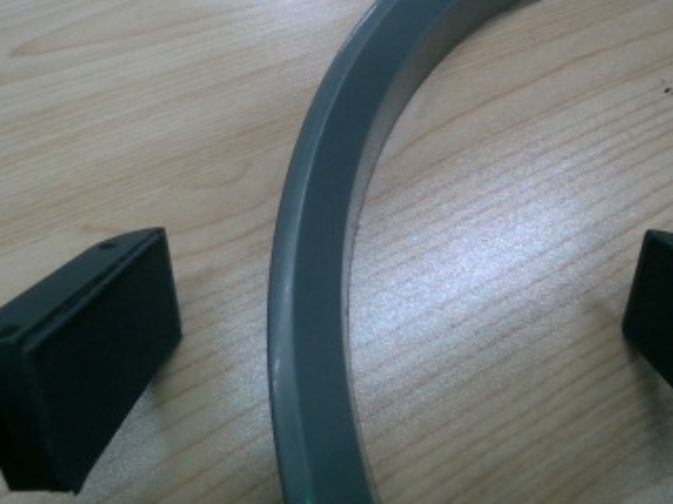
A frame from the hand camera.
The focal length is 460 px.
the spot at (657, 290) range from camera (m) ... 0.075
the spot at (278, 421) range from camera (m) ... 0.069
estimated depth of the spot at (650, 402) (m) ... 0.087
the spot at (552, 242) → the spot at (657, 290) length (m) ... 0.028
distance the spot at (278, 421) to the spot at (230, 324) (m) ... 0.034
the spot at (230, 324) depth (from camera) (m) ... 0.098
